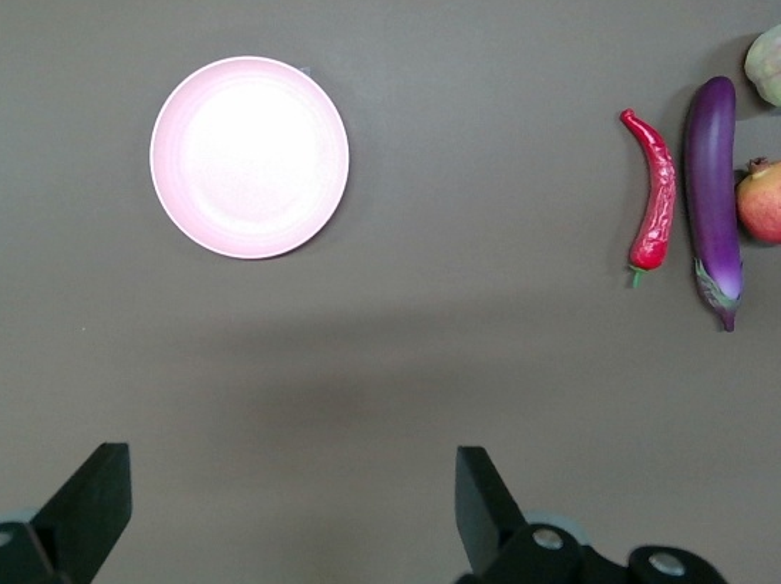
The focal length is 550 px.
[request] What 3D move in camera directions (left/right, up/down, forward/back) takes the pink plate seen at (248,154) to the position of the red chili seen at (649,246)?
[reply] 15.8 in right, 3.7 in down, 0.6 in back
[request] From the camera's view, compared with the long glossy purple eggplant, is the pink plate seen at (248,154) right or left?
[reply] left
[request] Is the pink plate seen at (248,154) less than 5 in in width?
[reply] no
